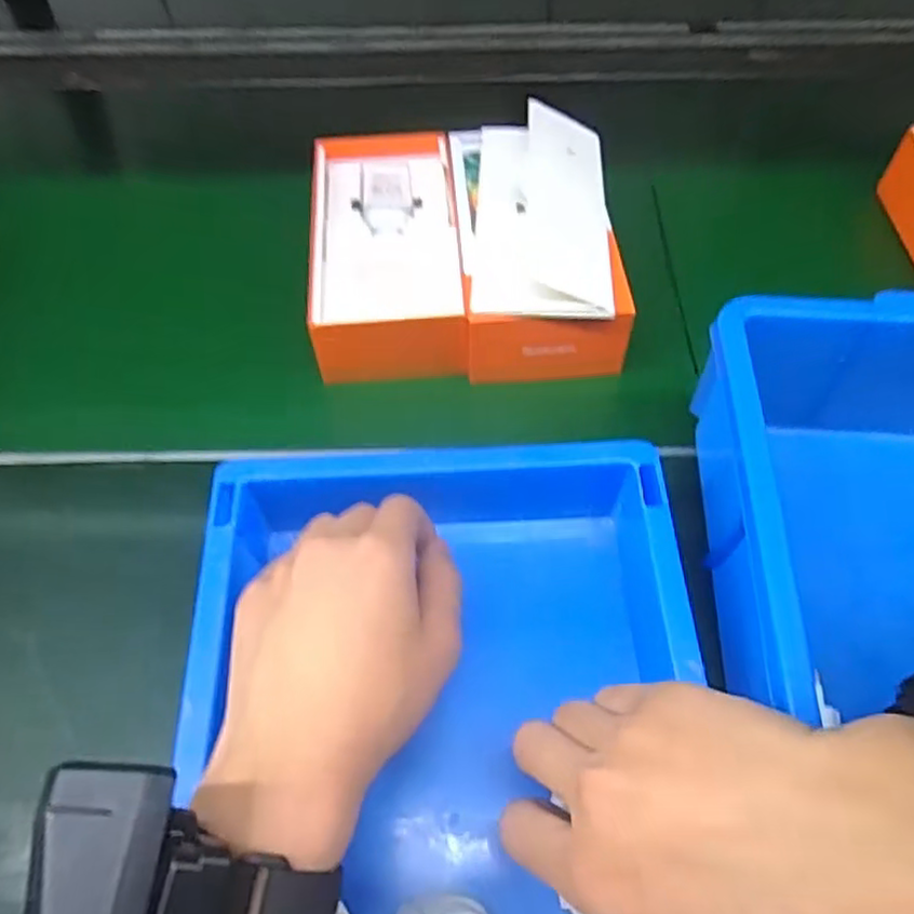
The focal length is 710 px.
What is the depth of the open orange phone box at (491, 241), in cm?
47.9
